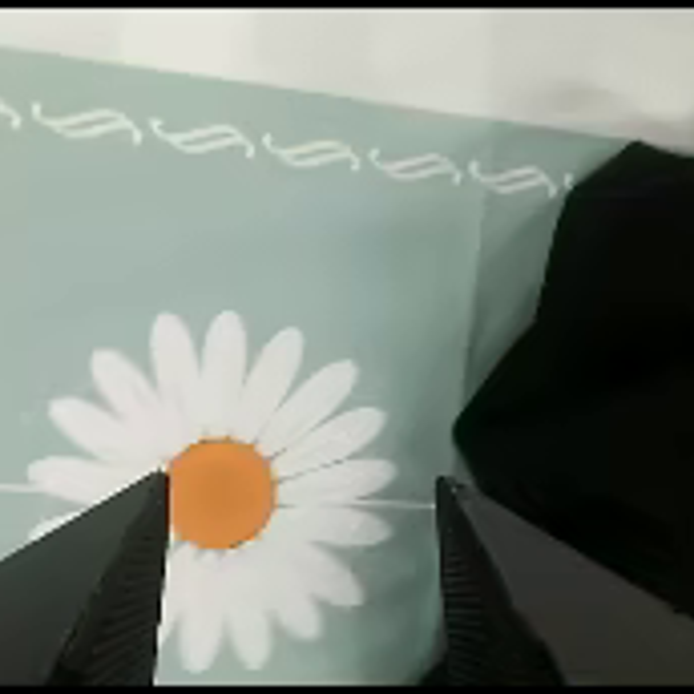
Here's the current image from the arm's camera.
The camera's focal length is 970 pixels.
Let me know the depth of the surface at (232, 227). Report lengths in mm. Number only. Answer: 310
How far is the surface at (30, 385) from where the picture was taken, in mm? Number only. Answer: 298
What's the straight distance from the surface at (357, 550) over to the surface at (232, 227), in mm? Number only. Answer: 118
How far is the surface at (587, 324) to the surface at (195, 445), in mm? Number only. Answer: 139
What's the distance to the surface at (667, 163) from the camera position, in mm? Number only. Answer: 342
